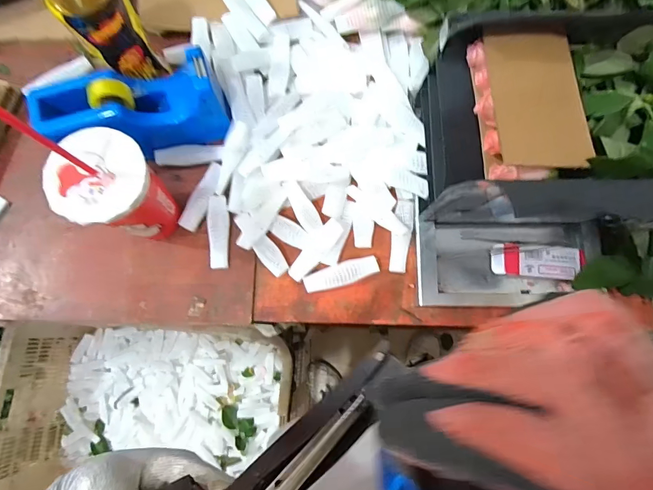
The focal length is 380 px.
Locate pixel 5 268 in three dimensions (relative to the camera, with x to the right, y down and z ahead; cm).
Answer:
(-39.8, 2.9, 47.4)

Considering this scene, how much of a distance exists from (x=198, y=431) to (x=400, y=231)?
0.91m

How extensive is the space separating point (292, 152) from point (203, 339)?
78.9 cm

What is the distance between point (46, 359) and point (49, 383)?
3.00 inches

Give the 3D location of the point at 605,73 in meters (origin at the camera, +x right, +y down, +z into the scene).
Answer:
(0.250, -0.153, 0.352)

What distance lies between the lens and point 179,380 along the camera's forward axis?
3.520 ft

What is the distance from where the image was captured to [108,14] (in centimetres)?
39.1

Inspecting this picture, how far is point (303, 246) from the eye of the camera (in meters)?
0.47

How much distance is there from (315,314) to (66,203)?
0.28 m

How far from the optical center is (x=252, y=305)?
1.521 ft

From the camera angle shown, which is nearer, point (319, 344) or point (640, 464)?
point (640, 464)

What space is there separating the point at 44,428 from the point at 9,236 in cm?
83.6

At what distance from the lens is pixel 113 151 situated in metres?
0.36

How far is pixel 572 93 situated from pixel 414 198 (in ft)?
0.61

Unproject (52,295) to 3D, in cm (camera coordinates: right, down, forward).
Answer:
(-33.5, 6.3, 46.7)

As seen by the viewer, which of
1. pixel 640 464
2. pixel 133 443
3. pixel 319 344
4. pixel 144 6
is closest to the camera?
pixel 640 464

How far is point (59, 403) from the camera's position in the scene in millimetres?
1092

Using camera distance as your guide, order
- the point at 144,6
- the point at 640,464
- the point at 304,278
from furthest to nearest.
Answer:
the point at 144,6 → the point at 304,278 → the point at 640,464

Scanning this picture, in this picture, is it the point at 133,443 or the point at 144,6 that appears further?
the point at 133,443

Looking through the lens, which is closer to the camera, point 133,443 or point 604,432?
point 604,432

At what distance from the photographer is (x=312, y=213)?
18.50 inches

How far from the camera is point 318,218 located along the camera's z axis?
46.9 centimetres

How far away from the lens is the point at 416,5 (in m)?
0.49
